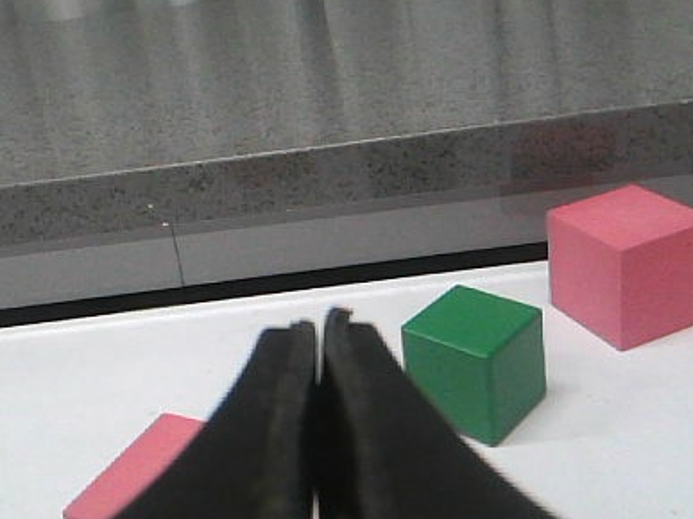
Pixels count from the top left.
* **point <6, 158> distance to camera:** 22.4 in
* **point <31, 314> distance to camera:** 22.4 in
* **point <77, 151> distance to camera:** 22.3 in
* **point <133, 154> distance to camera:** 21.4 in
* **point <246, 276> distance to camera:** 22.3 in
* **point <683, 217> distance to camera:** 18.0 in
